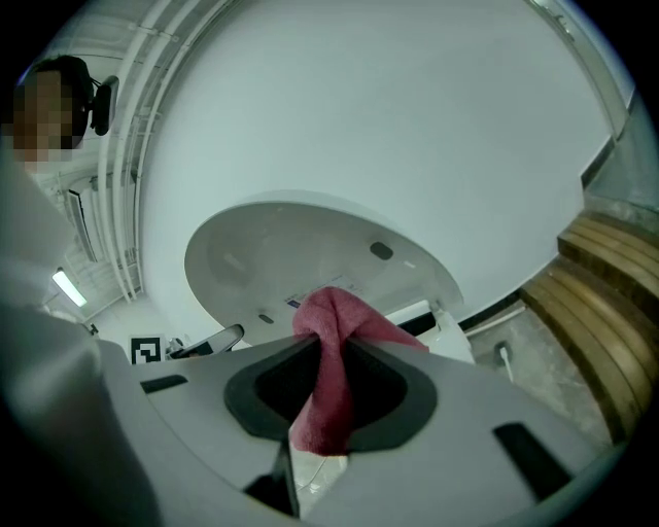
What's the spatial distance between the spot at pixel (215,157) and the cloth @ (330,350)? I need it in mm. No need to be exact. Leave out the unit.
1049
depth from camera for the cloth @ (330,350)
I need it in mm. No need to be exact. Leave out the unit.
100
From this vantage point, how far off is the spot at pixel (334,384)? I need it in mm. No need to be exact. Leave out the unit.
95
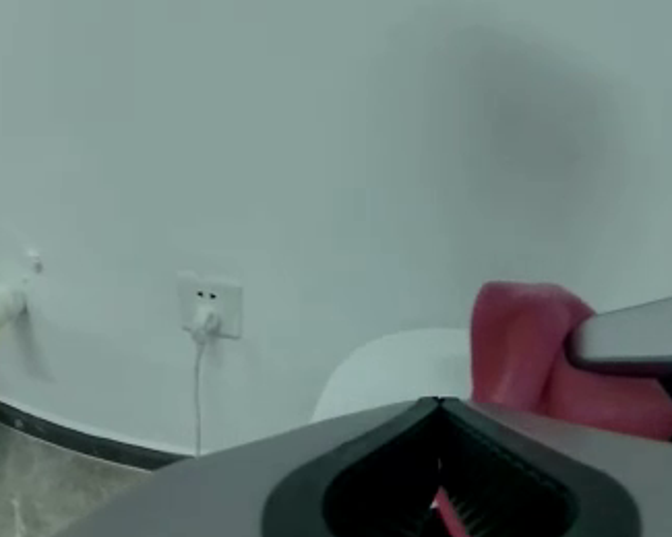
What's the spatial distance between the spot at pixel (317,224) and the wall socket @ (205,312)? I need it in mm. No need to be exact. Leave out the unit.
190
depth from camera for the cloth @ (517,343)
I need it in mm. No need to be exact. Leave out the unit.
132
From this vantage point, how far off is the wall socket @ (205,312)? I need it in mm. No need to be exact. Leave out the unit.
420
